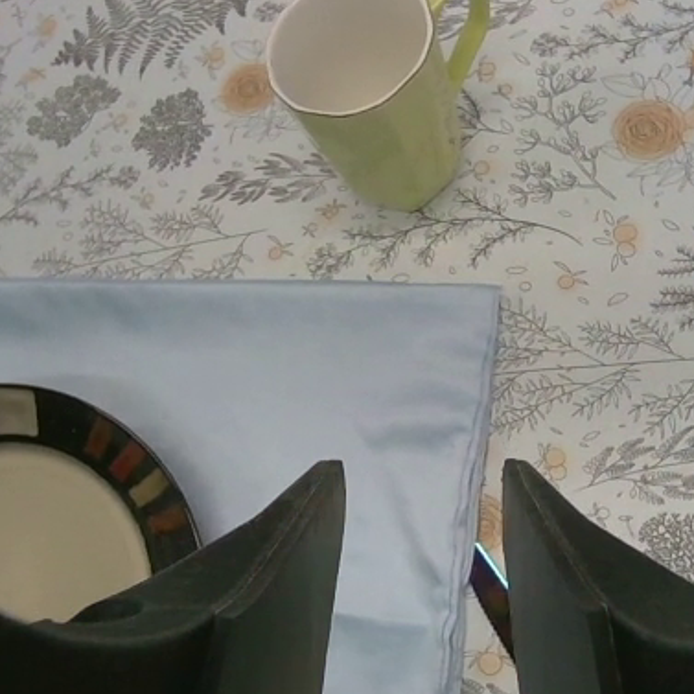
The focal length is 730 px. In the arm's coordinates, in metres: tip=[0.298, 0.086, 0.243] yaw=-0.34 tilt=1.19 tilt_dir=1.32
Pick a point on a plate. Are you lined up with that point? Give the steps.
Plate: pixel (8, 496)
Going straight down, the gripper lands at: (532, 555)
Error right in the picture: about -0.288 m
Error up in the picture: about 0.034 m
Picture right, in the arm's axes = (cos(yaw), sin(yaw)) = (cos(-0.34), sin(-0.34)) = (0.943, -0.333)
Picture up, in the arm's axes = (-sin(yaw), cos(yaw)) = (0.333, 0.943)
Move = error right * picture right + error up * picture up = -0.288 * (0.943, -0.333) + 0.034 * (0.333, 0.943) = (-0.260, 0.128) m
Target = tip + move = (0.298, 0.086) + (-0.260, 0.128) = (0.038, 0.214) m
Length of the move = sqrt((-0.260)^2 + 0.128^2) = 0.290 m
Lined up (within 0.02 m)? 0.290 >= 0.02, so no
